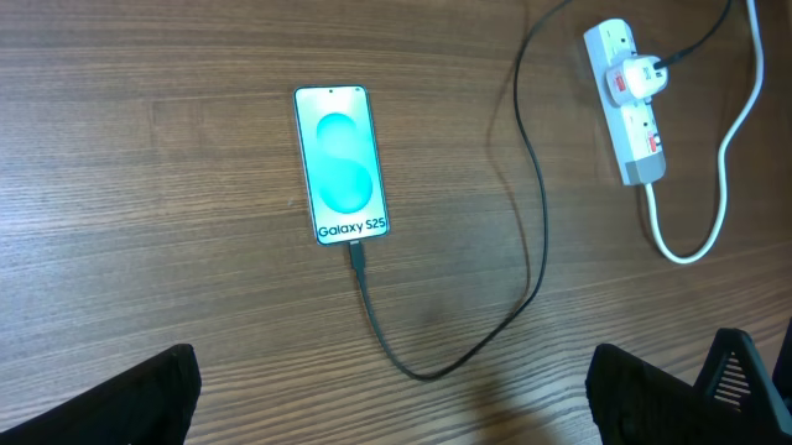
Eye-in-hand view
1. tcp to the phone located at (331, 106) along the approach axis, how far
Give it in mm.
312
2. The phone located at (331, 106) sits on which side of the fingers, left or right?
left
